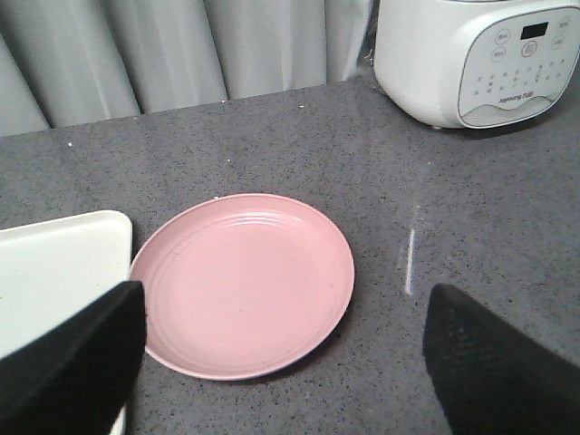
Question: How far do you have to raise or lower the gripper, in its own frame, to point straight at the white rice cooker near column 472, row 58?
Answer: 4.2 cm up.

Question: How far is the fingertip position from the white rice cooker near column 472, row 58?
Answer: About 44.4 cm.

